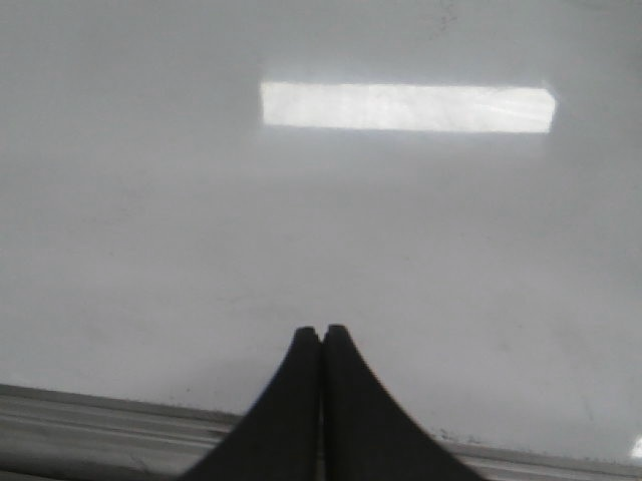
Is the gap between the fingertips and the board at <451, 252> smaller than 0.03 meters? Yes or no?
No.
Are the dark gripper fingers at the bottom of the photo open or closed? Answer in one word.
Closed
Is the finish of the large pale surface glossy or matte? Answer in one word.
Glossy
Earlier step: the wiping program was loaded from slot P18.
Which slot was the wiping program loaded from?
The wiping program was loaded from slot P18.
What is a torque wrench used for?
A torque wrench is used to tighten a bolt or nut to a set amount of torque.
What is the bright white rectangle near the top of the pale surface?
It looks like the reflection of a light.
